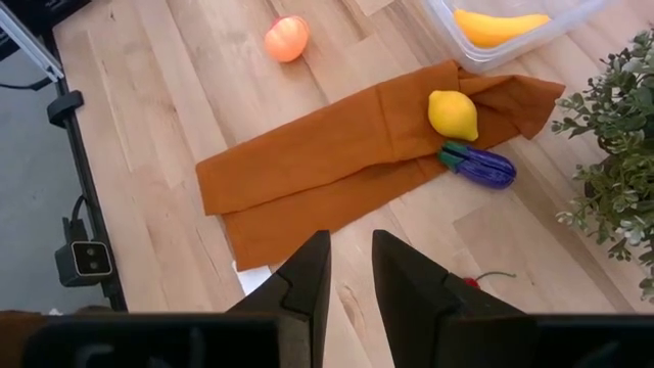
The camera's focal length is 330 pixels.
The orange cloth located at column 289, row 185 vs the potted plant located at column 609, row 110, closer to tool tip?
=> The potted plant
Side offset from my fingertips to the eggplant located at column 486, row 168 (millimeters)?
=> 147 mm to the right
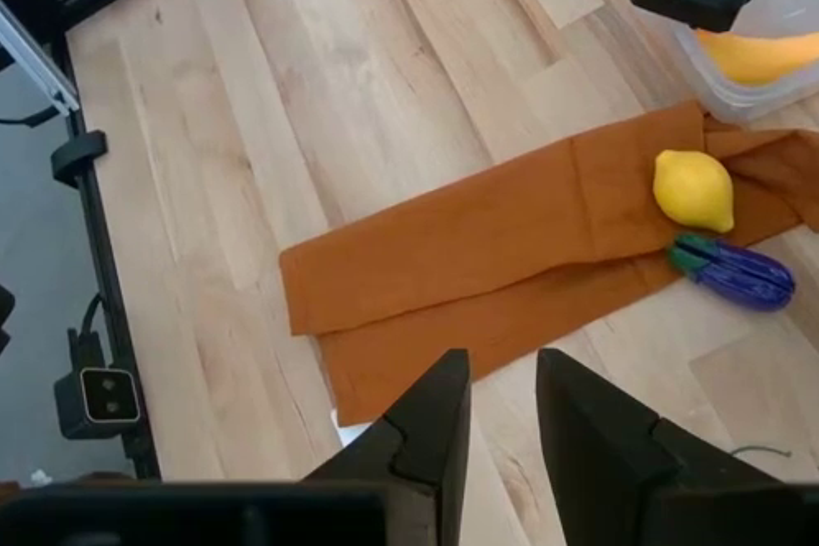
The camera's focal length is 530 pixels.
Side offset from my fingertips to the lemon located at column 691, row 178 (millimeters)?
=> 133 mm to the right
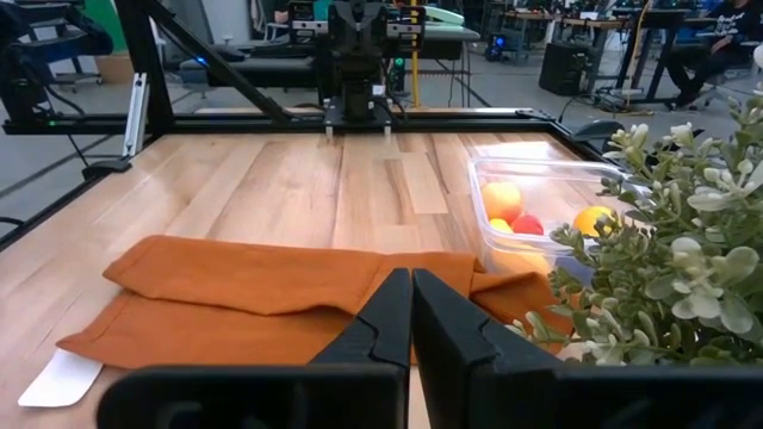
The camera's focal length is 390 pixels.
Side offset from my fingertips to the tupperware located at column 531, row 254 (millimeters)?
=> 107 mm to the right
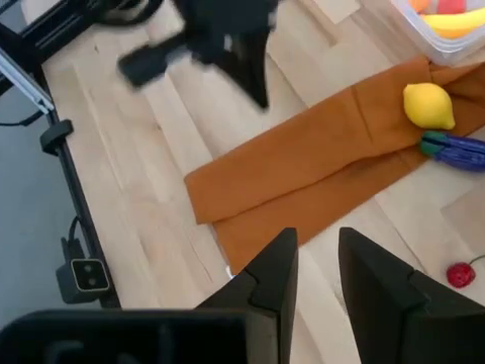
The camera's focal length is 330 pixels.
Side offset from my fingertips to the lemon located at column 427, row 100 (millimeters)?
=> 129 mm to the right
